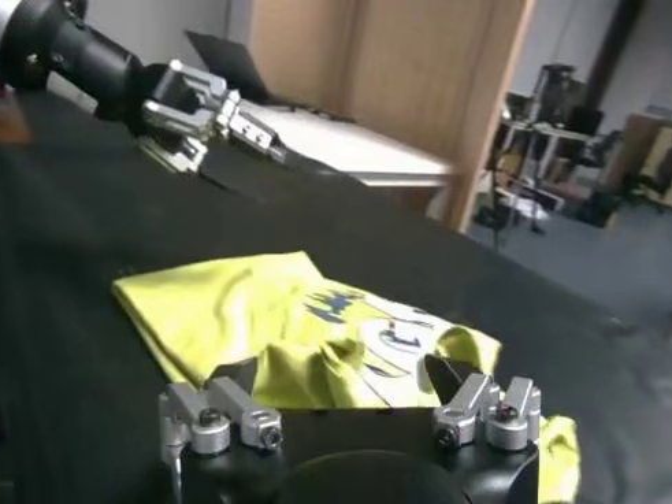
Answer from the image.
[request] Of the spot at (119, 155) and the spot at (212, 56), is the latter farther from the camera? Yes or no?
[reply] yes
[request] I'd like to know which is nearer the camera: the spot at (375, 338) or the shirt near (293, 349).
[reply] shirt near (293, 349)
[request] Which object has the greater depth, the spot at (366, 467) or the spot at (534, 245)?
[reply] spot at (534, 245)
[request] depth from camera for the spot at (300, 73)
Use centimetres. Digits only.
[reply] 230.1
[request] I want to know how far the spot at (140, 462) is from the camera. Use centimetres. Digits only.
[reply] 23.0
